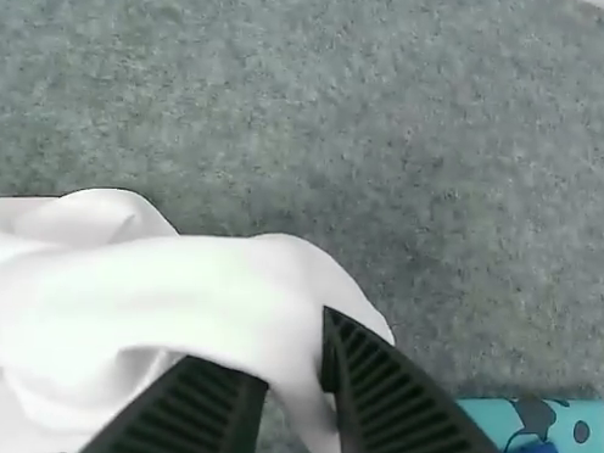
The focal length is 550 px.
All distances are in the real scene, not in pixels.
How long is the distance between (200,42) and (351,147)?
0.098 m

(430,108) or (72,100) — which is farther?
(430,108)

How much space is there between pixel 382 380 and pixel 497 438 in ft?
0.612

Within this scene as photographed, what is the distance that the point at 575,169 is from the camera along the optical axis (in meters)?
0.336

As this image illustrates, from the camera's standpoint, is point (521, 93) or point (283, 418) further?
point (521, 93)

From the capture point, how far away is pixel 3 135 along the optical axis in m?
0.263

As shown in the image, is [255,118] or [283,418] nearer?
[283,418]

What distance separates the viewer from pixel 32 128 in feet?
0.874

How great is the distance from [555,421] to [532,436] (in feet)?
0.053

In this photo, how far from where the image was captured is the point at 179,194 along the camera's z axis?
0.274 m

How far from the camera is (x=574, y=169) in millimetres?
336

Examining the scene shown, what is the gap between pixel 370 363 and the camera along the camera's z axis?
0.355ft

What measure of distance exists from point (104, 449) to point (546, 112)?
33.5cm

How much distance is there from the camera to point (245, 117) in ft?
0.961

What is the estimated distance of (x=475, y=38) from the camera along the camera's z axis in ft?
1.130

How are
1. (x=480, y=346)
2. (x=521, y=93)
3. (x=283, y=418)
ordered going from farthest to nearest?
(x=521, y=93)
(x=480, y=346)
(x=283, y=418)

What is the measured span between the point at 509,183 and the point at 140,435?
0.930 ft

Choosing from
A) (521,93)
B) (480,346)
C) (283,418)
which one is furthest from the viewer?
(521,93)

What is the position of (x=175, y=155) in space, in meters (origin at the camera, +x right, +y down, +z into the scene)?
(-0.062, -0.035, 0.278)

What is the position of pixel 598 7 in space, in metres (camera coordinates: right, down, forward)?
(0.211, -0.156, 0.378)

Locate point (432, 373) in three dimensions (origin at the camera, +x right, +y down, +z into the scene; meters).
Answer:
(0.068, 0.076, 0.280)

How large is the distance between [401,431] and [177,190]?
20.6 cm

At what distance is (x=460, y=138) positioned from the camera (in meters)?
0.322
